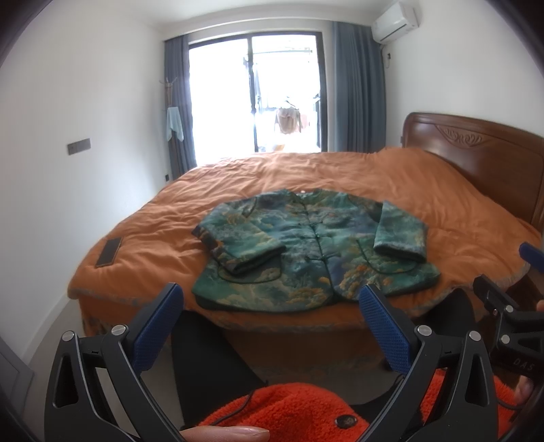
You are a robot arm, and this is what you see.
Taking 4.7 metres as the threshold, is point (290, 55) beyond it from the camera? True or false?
False.

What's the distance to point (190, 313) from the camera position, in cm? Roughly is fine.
38

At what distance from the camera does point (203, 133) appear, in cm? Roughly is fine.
269

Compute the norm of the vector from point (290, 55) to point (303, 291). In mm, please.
3209

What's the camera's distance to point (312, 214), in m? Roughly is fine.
0.67

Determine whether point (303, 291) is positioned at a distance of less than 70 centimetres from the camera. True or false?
True.

